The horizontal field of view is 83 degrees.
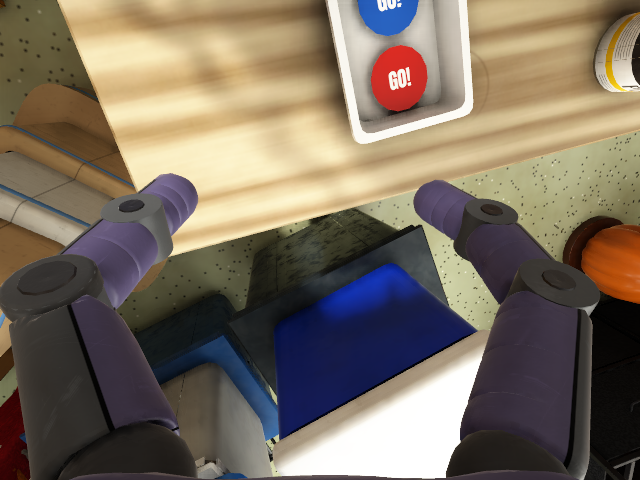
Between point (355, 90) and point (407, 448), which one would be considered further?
point (407, 448)

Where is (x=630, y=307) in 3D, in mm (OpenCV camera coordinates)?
(1518, 330, 1754)

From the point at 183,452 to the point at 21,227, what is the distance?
711 mm

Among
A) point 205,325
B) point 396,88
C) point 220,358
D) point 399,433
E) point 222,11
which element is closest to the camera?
point 222,11

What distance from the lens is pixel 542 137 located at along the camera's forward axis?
0.431 metres

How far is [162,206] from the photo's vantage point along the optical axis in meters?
0.111

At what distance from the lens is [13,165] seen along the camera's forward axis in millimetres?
674

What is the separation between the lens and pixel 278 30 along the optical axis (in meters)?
0.335

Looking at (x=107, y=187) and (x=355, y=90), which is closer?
(x=355, y=90)

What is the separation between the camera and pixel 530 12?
378mm

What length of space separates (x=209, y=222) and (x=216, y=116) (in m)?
0.108

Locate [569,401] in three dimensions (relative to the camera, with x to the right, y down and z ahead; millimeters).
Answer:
(43, 28, 61)

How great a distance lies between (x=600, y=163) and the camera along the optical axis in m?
1.621

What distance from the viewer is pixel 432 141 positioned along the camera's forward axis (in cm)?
40.4

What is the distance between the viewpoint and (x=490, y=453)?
0.179ft

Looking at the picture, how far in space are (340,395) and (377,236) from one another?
515 millimetres

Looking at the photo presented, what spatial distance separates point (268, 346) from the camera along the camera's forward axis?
0.981 meters

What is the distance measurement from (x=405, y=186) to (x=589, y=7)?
0.272 meters

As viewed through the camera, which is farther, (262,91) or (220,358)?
(220,358)

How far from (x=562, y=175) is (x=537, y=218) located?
21.1cm

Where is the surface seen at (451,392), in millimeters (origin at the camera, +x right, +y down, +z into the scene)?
(220, 256, 601)

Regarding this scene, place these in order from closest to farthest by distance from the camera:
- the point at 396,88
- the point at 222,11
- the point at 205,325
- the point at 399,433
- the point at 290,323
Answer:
1. the point at 222,11
2. the point at 396,88
3. the point at 399,433
4. the point at 290,323
5. the point at 205,325

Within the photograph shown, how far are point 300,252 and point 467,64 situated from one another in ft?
2.976
